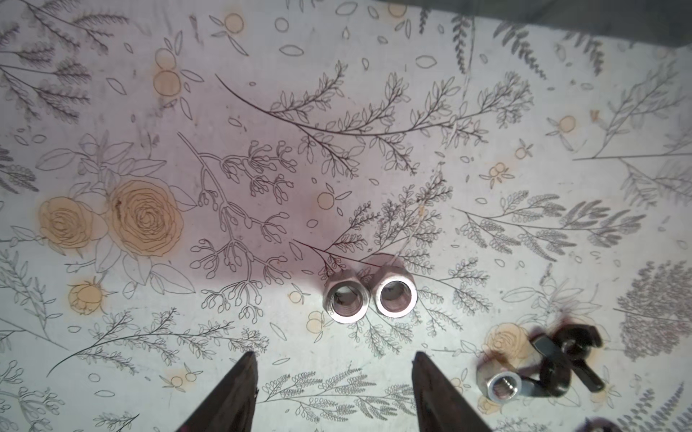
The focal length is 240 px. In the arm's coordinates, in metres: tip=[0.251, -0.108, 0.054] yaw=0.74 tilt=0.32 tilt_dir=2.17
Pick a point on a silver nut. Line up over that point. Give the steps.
Silver nut: pixel (347, 296)
Spot straight below the gripper: (330, 317)
Gap right in the picture ≈ 0.010 m
Gap up in the picture ≈ 0.009 m
Picture right, in the arm's axes = (cos(yaw), sin(yaw)) = (cos(0.74), sin(0.74)) = (0.738, 0.674)
Picture up, in the arm's axes = (-sin(yaw), cos(yaw)) = (-0.674, 0.738)
Move = gap right × picture right + gap up × picture up = 0.010 × (0.738, 0.674) + 0.009 × (-0.674, 0.738) = (0.001, 0.013) m
Target = tip + move = (0.251, -0.108) + (0.001, 0.013) = (0.252, -0.095) m
Distance to move = √(0.001² + 0.013²) = 0.013 m
Already lined up (within 0.02 m)? 0.013 < 0.02, so yes
